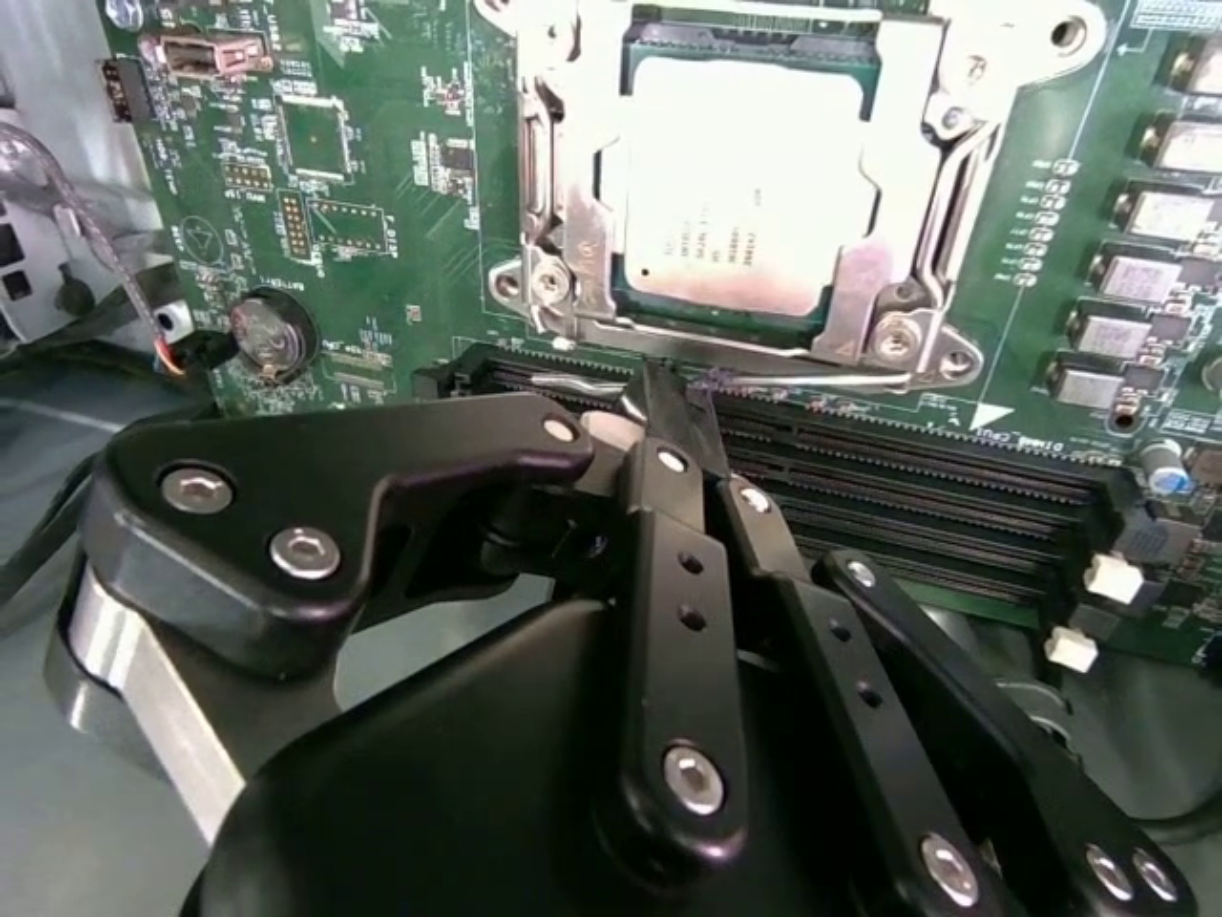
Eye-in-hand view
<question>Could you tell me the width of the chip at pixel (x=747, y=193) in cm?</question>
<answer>Approximately 4.4 cm</answer>
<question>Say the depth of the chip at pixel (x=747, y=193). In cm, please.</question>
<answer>Approximately 13.4 cm</answer>
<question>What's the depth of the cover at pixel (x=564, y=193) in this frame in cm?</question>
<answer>Approximately 14.5 cm</answer>
